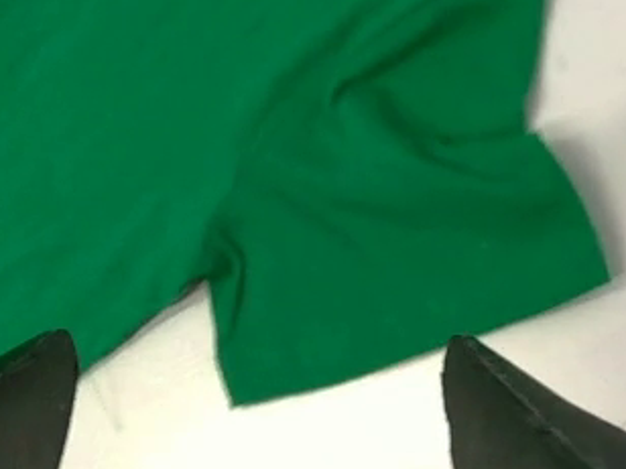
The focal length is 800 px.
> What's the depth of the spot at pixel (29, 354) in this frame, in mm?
Close to 128 mm.
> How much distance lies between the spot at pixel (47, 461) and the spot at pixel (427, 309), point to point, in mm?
roughly 206 mm
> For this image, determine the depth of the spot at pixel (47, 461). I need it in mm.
Close to 133 mm.
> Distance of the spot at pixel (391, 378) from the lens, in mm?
Roughly 320 mm.
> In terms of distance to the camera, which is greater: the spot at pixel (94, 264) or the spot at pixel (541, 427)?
It's the spot at pixel (94, 264).
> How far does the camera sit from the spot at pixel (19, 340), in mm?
405 mm from the camera.
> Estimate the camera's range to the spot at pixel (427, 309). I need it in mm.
That's 318 mm.
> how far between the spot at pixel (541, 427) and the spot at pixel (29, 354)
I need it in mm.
Straight line: 80 mm.
